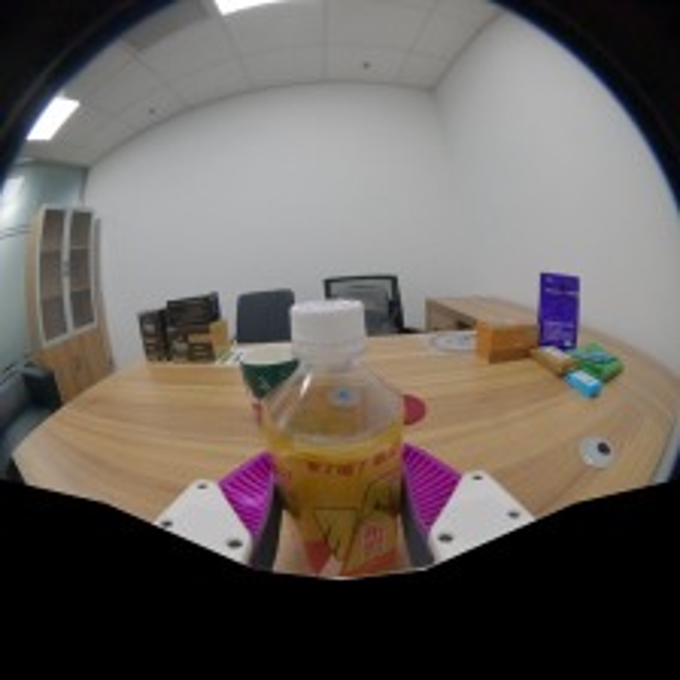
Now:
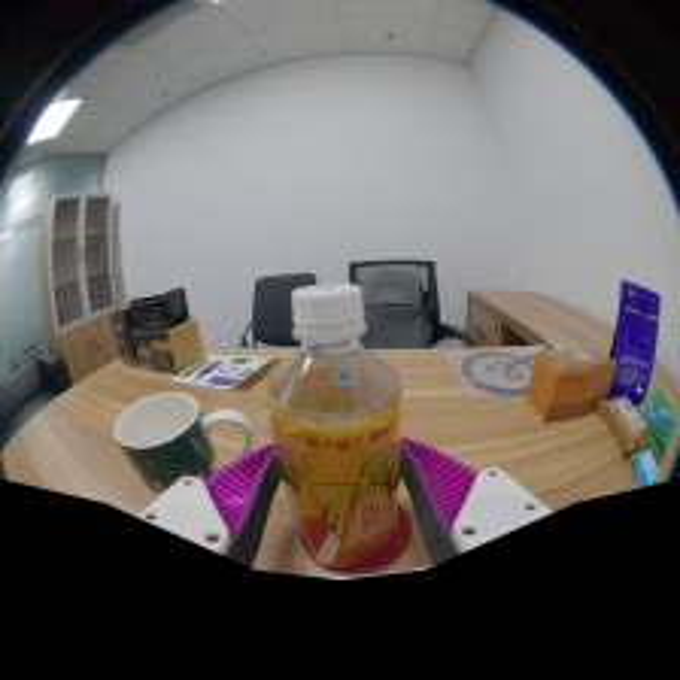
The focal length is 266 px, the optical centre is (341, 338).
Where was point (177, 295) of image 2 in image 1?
[214, 298]
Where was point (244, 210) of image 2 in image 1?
[225, 232]
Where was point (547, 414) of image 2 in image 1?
[490, 357]
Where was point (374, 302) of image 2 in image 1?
hidden
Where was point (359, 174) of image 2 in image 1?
[329, 200]
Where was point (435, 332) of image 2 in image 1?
[401, 333]
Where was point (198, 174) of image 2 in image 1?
[181, 196]
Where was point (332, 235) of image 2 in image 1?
[305, 255]
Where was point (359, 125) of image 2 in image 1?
[330, 154]
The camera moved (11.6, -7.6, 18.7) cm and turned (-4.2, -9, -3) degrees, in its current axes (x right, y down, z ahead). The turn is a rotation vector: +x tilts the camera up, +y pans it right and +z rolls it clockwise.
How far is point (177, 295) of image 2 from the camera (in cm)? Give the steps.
In image 1: (214, 298)
Lens distortion: too large to triangulate
Depth by eye: about 44.9 cm
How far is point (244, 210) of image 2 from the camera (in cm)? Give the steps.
In image 1: (225, 232)
Lens distortion: too large to triangulate
Depth by eye: about 153.1 cm
